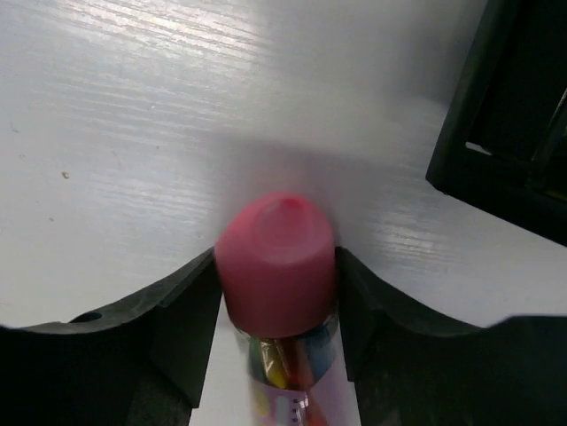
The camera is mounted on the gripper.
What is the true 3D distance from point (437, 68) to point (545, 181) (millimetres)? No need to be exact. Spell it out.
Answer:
Fifty-three millimetres
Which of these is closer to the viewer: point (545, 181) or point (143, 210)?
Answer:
Point (545, 181)
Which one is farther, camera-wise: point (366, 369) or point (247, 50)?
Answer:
Point (247, 50)
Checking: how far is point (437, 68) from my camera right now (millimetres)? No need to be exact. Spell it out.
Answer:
One hundred eighteen millimetres
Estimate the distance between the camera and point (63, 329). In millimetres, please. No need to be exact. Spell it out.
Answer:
Sixty-two millimetres
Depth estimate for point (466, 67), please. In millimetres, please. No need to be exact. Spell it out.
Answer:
One hundred four millimetres
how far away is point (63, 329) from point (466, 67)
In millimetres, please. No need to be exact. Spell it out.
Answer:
One hundred twenty-two millimetres
